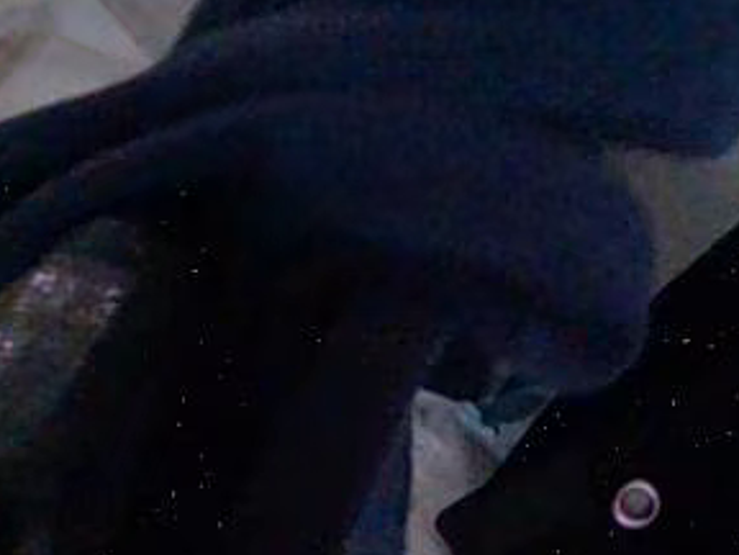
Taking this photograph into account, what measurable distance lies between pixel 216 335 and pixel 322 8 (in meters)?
0.031

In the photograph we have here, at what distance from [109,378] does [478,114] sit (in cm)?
3.8

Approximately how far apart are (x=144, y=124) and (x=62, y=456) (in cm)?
4.1

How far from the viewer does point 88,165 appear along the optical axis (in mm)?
92

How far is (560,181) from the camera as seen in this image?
8.5 cm

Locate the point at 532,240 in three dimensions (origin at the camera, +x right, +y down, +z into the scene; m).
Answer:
(0.013, -0.003, 0.084)

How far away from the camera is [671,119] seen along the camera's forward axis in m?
0.090

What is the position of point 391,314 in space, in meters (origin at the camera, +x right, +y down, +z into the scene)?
(0.002, 0.003, 0.084)

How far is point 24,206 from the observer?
9.2 cm

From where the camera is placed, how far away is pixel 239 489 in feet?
0.267

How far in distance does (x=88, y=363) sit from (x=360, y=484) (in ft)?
0.078

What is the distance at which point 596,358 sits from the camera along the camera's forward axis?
8.7 cm

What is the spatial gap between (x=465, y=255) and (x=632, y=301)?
1.5cm

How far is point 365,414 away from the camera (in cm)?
8.1

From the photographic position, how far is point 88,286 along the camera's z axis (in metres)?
0.071

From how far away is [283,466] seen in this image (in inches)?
3.18

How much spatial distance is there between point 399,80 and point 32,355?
39mm

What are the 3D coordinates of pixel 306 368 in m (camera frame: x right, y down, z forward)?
(-0.005, 0.008, 0.084)
